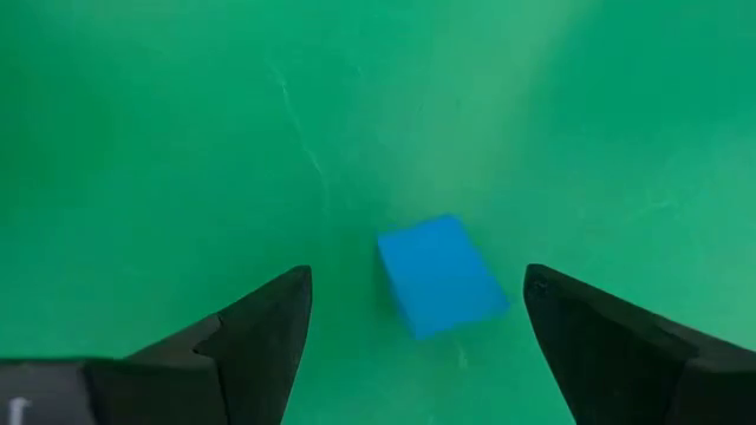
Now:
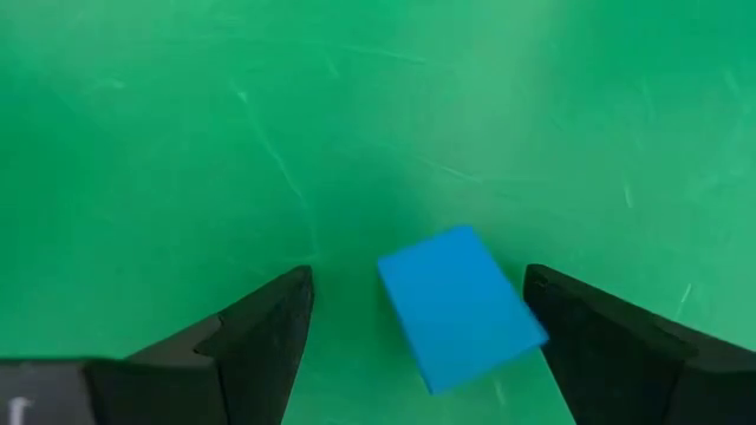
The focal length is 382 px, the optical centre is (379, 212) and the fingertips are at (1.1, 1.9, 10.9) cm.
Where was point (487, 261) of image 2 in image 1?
[469, 244]
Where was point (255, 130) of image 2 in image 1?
[291, 119]
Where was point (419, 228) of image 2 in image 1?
[417, 217]
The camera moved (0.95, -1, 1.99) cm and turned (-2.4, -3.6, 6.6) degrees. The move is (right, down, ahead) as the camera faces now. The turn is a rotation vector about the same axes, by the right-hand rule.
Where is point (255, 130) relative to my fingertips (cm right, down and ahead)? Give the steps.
In image 1: (291, 119)
Lens distortion: small
Corrected for the turn = (291, 119) rotated by (2.4, 3.6, -6.6) degrees = (304, 113)
Disparity in x = 304 - 255 = 49 px
Pixels from centre = 304 - 379 = -75 px
Depth = (focal length * move right - pixels from centre * move ahead) / disparity = (382 * 0.95 - (-75) * 1.99) / 49 = (362.9 - (-149.25)) / 49 = 512.15 / 49 = 10.5 cm
Right of the camera = (x - centre x) * depth / focal length = (255 - 379) * 10.5 / 382 = -3.4 cm
Down from the camera = (y - centre y) * depth / focal length = (130 - 212) * 10.5 / 382 = -2.3 cm
Offset = (right, down, depth) - fingertips = (-3.4, -2.3, 10.5) - (1.1, 1.9, 10.9) = (-4.5, -4.2, -0.4) cm
If I closed now, would that point be between the fingertips? no
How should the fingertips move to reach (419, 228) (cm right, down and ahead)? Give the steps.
In image 1: (417, 217)
Lens distortion: small
Corrected for the turn = (417, 217) rotated by (2.4, 3.6, -6.6) degrees = (441, 195)
Disparity in y = 195 - 228 = -33 px
Pixels from centre = 195 - 212 = -17 px
Depth = (focal length * move down - pixels from centre * move ahead) / disparity = (382 * (-1) - (-17) * 1.99) / (-33) = (-382 - (-33.83)) / (-33) = -348.17 / (-33) = 10.6 cm
Right of the camera = (x - centre x) * depth / focal length = (419 - 379) * 10.6 / 382 = 1.1 cm
Down from the camera = (y - centre y) * depth / focal length = (228 - 212) * 10.6 / 382 = 0.4 cm
Offset = (right, down, depth) - fingertips = (1.1, 0.4, 10.6) - (1.1, 1.9, 10.9) = (0.0, -1.5, -0.3) cm
If I closed now, would that point be between the fingertips? maybe
